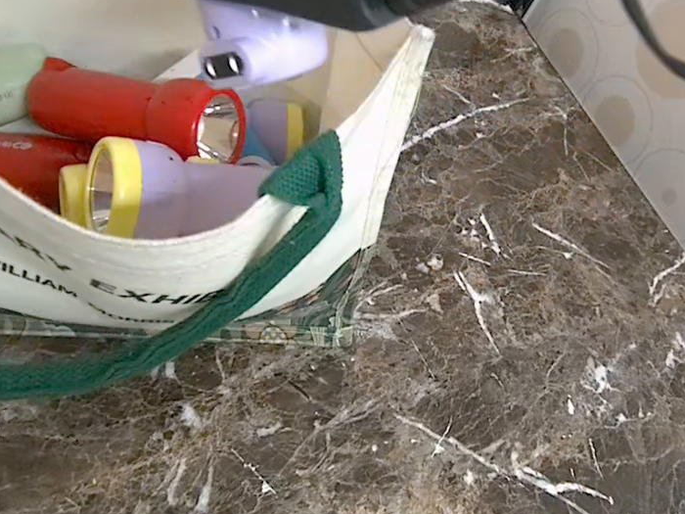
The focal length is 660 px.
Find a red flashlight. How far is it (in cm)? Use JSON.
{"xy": [90, 105], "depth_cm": 34.5}
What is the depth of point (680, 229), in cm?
76.8
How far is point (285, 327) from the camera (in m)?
0.43
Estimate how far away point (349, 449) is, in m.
0.41
